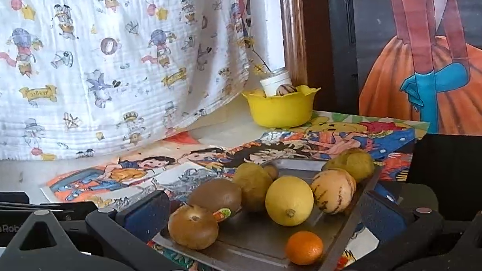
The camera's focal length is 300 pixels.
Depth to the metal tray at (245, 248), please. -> 11.0 in.
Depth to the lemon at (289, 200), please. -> 11.9 in.
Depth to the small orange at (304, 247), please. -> 9.5 in.
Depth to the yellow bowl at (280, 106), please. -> 29.5 in.
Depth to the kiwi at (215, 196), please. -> 12.5 in.
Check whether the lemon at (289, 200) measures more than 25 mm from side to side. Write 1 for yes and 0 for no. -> 1
